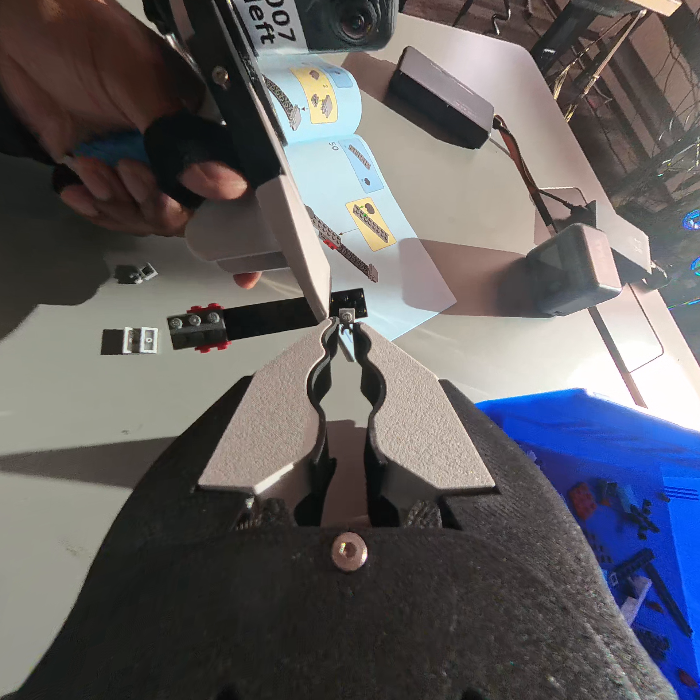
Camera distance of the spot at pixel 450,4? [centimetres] ~216.1 cm
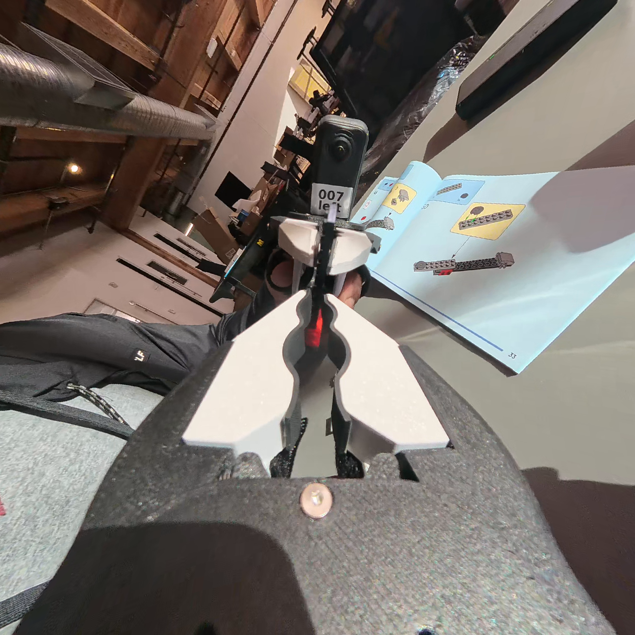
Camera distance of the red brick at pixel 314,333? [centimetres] ~16.7 cm
